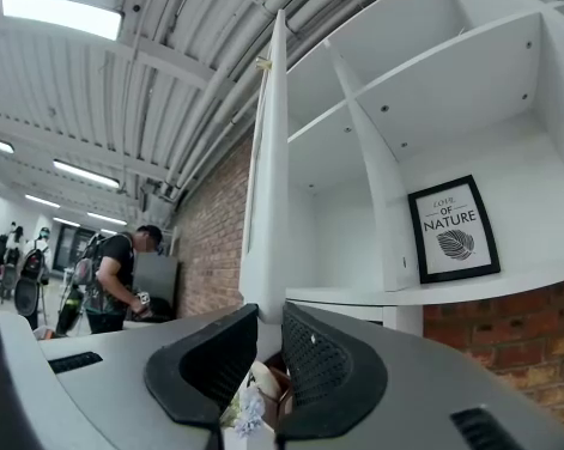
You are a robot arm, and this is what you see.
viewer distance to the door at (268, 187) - 124 millimeters
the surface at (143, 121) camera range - 1604 millimeters
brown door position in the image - not found
